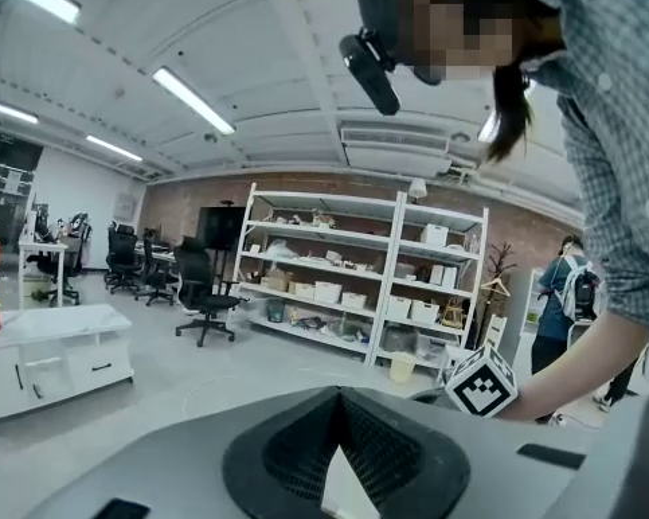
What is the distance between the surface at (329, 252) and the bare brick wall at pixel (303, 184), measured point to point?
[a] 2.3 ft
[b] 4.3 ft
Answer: b
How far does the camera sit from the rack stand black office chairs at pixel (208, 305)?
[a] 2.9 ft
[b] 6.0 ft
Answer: b
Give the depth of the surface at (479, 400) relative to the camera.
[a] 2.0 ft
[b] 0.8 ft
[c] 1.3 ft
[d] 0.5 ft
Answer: d
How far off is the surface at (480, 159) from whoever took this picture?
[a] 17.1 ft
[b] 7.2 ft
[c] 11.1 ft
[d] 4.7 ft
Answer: b
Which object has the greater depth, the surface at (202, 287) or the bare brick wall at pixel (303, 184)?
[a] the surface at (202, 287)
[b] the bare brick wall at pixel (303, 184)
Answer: b
